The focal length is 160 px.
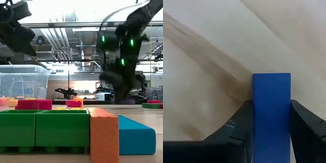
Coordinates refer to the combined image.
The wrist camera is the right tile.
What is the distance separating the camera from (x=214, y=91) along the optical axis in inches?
4.81

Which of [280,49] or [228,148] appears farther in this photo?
[280,49]

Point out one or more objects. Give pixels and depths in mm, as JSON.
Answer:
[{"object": "blue block", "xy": [271, 109], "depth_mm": 95}]

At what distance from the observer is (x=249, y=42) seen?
123mm

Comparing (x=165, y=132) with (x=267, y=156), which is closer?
(x=267, y=156)

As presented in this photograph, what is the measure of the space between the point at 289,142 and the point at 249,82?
0.172ft

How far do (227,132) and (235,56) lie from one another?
0.233 ft

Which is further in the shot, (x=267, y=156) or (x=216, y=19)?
(x=216, y=19)

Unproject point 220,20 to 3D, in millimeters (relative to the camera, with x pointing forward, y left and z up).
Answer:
(122, 18, 47)

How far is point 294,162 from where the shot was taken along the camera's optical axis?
4.76 inches

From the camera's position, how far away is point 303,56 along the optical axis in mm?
124

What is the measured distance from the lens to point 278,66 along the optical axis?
0.12 metres

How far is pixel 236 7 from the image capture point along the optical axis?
123mm

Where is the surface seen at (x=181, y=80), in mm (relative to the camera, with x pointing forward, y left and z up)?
(121, 47, 0)

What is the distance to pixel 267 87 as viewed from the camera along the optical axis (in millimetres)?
95

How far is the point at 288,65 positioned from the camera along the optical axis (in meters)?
0.12

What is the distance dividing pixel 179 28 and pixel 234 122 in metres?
0.09

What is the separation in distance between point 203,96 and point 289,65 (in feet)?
0.23
